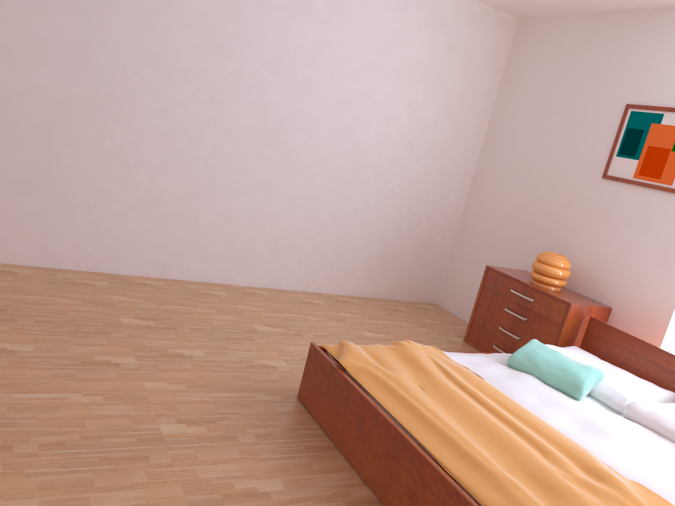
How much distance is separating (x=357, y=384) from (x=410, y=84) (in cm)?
292

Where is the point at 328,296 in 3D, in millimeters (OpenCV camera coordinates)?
(-73, 356, 4818)

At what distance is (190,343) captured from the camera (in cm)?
320

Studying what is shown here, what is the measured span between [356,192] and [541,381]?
2.26 m

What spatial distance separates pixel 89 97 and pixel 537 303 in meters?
3.20

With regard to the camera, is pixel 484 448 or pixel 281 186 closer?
pixel 484 448

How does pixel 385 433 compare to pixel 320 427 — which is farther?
pixel 320 427

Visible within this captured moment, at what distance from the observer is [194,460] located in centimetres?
217

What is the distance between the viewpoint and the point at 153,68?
3.78 metres

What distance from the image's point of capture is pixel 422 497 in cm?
201

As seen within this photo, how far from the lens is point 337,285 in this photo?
4.90m

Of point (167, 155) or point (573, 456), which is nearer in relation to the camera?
point (573, 456)

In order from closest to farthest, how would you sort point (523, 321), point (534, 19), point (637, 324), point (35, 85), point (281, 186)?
point (35, 85), point (637, 324), point (523, 321), point (281, 186), point (534, 19)

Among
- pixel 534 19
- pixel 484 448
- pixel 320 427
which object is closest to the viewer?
pixel 484 448

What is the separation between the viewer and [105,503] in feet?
6.05

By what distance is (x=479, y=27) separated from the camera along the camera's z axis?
4.81 metres

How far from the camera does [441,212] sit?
519cm

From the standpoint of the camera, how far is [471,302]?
5062 mm

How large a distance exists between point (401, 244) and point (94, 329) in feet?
9.04

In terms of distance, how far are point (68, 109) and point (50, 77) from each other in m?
0.21

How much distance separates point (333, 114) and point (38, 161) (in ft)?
6.74

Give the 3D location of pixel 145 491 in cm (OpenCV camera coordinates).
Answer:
(-64, 79, 194)

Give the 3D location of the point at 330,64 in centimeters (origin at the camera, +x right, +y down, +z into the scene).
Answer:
(-5, -139, 432)
